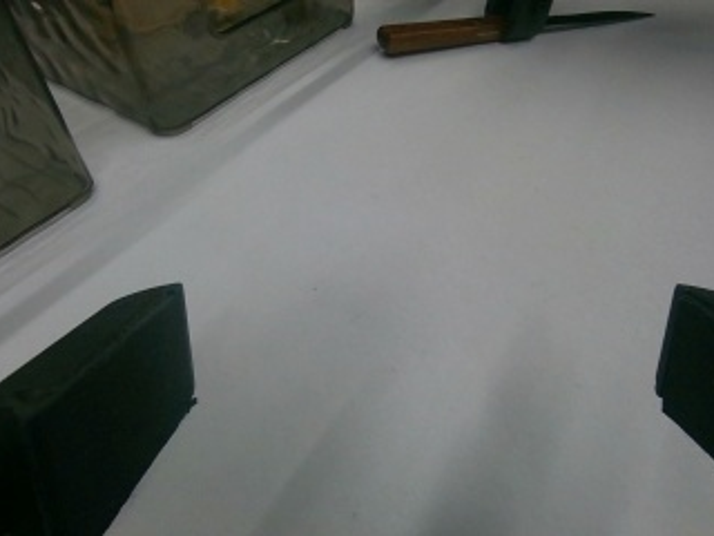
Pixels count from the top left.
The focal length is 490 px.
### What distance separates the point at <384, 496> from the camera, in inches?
Maybe 4.9in.

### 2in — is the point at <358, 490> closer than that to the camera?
Nope

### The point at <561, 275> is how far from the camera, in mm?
Roughly 175mm from the viewpoint.

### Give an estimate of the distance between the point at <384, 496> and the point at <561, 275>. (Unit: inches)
Around 4.0in, point to point.

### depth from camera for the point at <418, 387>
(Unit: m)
It's about 0.145m away.

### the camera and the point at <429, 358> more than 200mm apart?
Nope

